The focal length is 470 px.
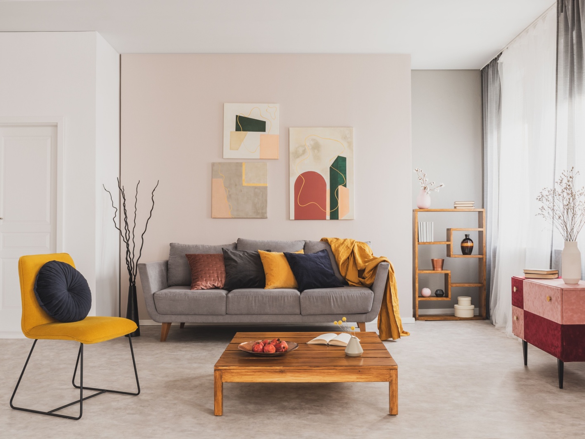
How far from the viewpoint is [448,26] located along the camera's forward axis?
4550 millimetres

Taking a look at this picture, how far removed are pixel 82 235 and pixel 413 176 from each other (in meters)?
3.76

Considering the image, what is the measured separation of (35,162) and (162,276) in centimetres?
171

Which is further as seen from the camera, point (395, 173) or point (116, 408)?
point (395, 173)

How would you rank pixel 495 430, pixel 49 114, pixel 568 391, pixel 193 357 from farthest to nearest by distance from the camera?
pixel 49 114 > pixel 193 357 > pixel 568 391 > pixel 495 430

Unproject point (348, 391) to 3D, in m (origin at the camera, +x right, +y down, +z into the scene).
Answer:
(0.36, 1.08, 2.94)

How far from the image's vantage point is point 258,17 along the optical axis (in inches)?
172

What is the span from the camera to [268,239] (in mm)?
5168

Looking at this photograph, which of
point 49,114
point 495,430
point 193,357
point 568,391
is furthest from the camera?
point 49,114

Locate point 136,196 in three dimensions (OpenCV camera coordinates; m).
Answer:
(-1.73, -0.26, 5.22)

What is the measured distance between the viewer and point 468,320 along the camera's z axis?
17.3ft

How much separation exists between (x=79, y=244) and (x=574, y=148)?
14.9 ft

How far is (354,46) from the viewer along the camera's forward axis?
502 centimetres

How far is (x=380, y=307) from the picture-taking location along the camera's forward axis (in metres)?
4.34

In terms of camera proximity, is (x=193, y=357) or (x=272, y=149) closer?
(x=193, y=357)

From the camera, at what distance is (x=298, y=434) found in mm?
2313

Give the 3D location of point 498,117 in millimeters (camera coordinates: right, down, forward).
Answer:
(2325, -1150, 5196)

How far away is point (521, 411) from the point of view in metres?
2.58

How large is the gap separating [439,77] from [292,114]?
6.43ft

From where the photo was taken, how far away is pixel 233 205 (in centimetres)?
518

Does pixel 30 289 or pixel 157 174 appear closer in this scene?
pixel 30 289

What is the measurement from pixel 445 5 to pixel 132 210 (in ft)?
12.4

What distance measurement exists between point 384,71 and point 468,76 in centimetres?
123
